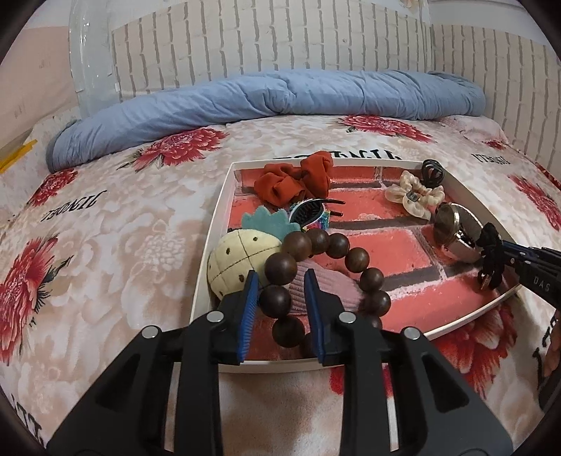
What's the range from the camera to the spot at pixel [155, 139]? About 56.5 cm
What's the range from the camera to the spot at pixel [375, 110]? About 62.3 cm
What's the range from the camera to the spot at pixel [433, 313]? About 13.2 cm
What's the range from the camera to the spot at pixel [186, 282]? About 17.1 cm
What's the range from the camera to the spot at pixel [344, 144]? About 40.1 cm
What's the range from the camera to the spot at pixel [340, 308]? About 8.5 cm
